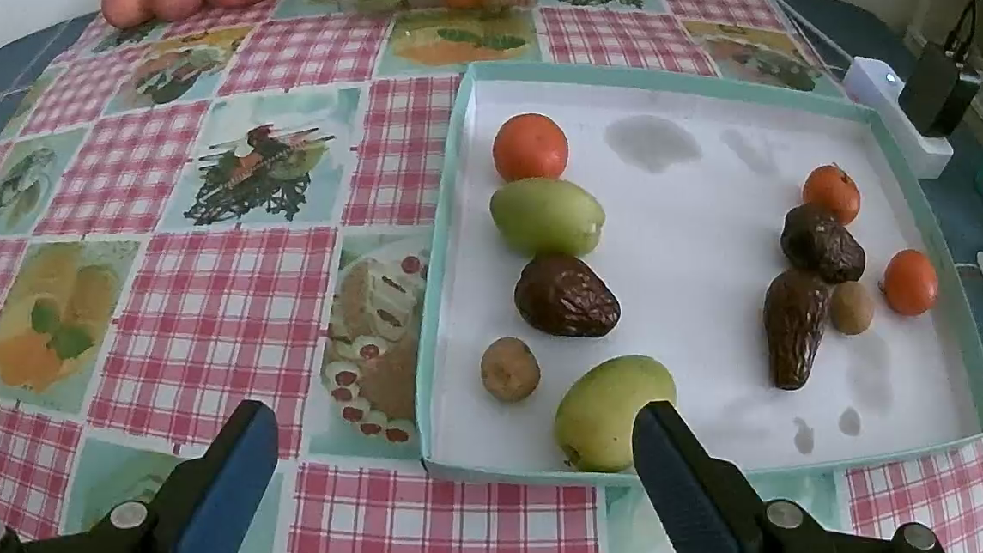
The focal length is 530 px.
Operator: From the camera's view, the dark brown fruit @ <799, 299> is on which side of the dark wrinkled fruit @ <561, 299>: right or left?
1) left
2) right
Robot: 2) right
Operator: Slicing the image top to bottom at a point between the green fruit @ <594, 419> and the dark brown fruit @ <799, 299>, would the dark brown fruit @ <799, 299> be in the left or right half?
1) right
2) left
Robot: 1) right
Operator: Scanning upward from the bottom edge of the image, which of the green fruit @ <594, 419> or the dark brown fruit @ <799, 299> do you hit first?
1) the green fruit
2) the dark brown fruit
Robot: 1) the green fruit
